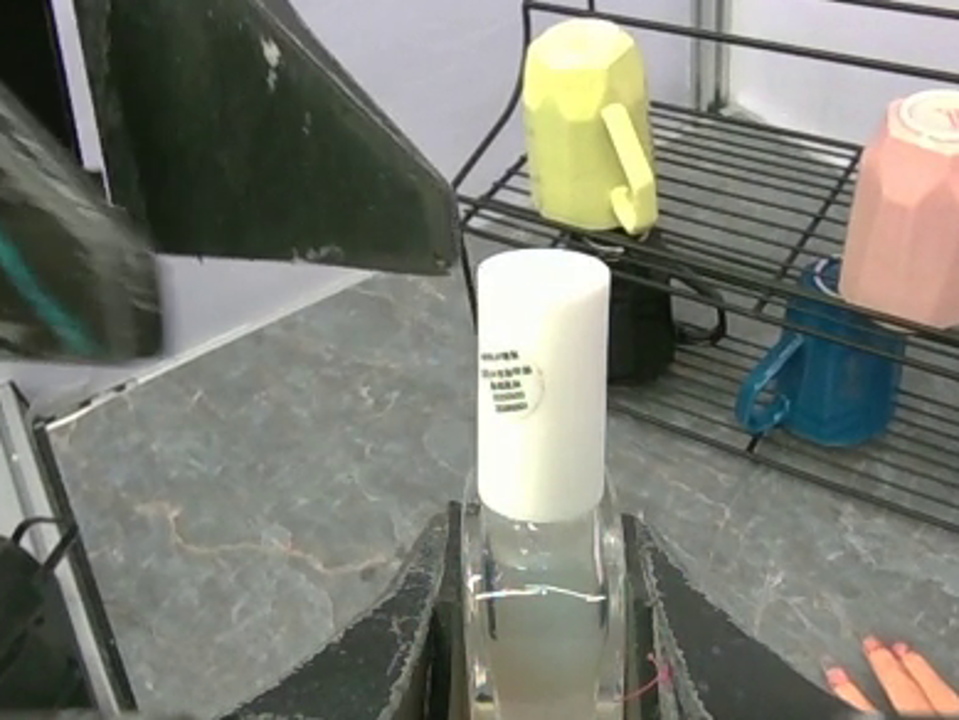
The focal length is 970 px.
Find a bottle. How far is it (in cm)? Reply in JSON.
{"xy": [546, 538], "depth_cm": 12.0}
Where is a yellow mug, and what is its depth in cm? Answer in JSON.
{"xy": [583, 94], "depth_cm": 56.4}
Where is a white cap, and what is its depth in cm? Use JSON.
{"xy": [538, 294], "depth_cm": 10.7}
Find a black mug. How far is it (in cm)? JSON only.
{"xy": [649, 336], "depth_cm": 68.6}
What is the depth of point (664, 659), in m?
0.100
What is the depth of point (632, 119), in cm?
58.1
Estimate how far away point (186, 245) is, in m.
0.171
